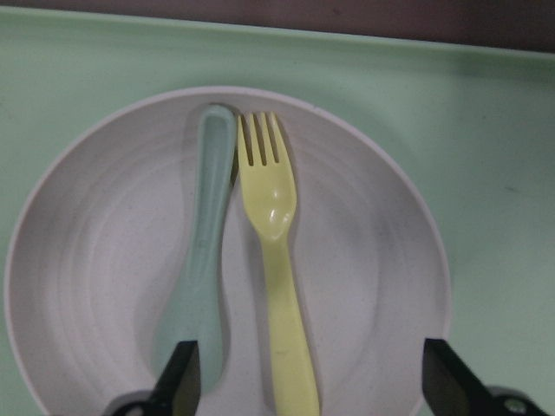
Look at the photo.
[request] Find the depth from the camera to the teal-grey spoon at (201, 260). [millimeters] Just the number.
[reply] 199
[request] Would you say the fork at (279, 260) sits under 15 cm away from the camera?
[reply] no
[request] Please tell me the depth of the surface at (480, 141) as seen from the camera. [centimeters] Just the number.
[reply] 19.7
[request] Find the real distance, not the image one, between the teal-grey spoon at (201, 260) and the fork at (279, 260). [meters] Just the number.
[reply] 0.040
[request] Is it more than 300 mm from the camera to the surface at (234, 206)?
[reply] no
